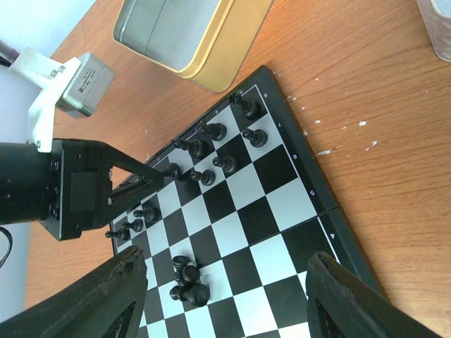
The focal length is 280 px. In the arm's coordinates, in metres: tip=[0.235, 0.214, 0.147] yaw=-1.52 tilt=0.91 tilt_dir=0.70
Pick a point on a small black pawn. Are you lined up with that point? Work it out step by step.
Small black pawn: at (257, 136)
Where the gripper would land if lowered vertically: (340, 241)
Error right in the picture ≈ -0.057 m
Error up in the picture ≈ 0.084 m
Picture right, in the arm's axes = (cos(yaw), sin(yaw)) = (cos(-1.52), sin(-1.52)) = (0.051, -0.999)
Picture up, in the arm's axes = (-sin(yaw), cos(yaw)) = (0.999, 0.051)
Move = error right × picture right + error up × picture up = -0.057 × (0.051, -0.999) + 0.084 × (0.999, 0.051) = (0.081, 0.061) m
Goal = tip + move = (0.235, 0.214) + (0.081, 0.061) = (0.316, 0.275) m
Length of the move = √(0.081² + 0.061²) = 0.101 m
Lined up (within 0.02 m)? 0.101 ≥ 0.02, so no
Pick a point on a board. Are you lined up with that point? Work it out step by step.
Board: at (251, 229)
Where the gripper would land if lowered vertically: (340, 241)
Error right in the picture ≈ -0.072 m
Error up in the picture ≈ 0.009 m
Picture right, in the arm's axes = (cos(yaw), sin(yaw)) = (cos(-1.52), sin(-1.52)) = (0.051, -0.999)
Picture up, in the arm's axes = (-sin(yaw), cos(yaw)) = (0.999, 0.051)
Move = error right × picture right + error up × picture up = -0.072 × (0.051, -0.999) + 0.009 × (0.999, 0.051) = (0.005, 0.072) m
Goal = tip + move = (0.235, 0.214) + (0.005, 0.072) = (0.240, 0.286) m
Length of the move = √(0.005² + 0.072²) = 0.072 m
Lined up (within 0.02 m)? 0.072 ≥ 0.02, so no
